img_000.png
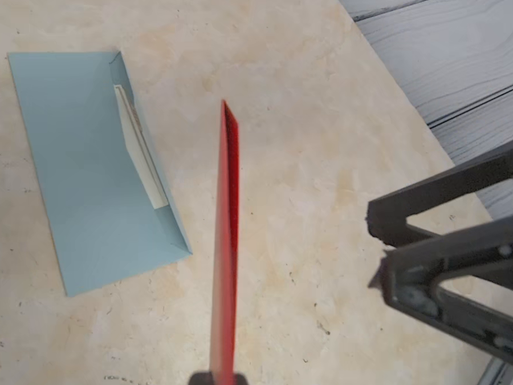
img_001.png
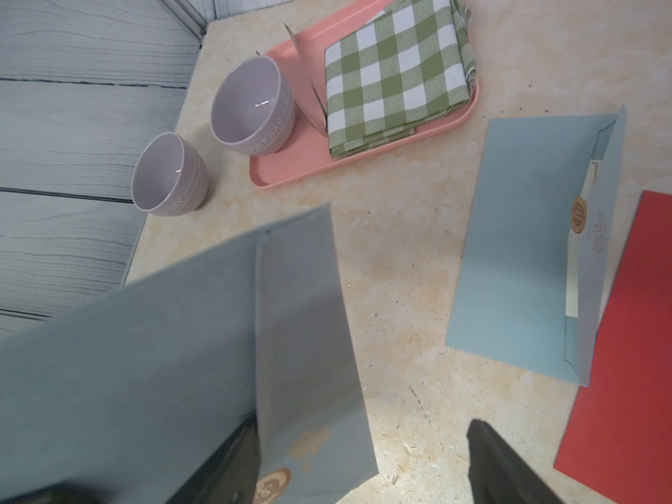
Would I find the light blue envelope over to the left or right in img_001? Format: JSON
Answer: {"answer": "right"}
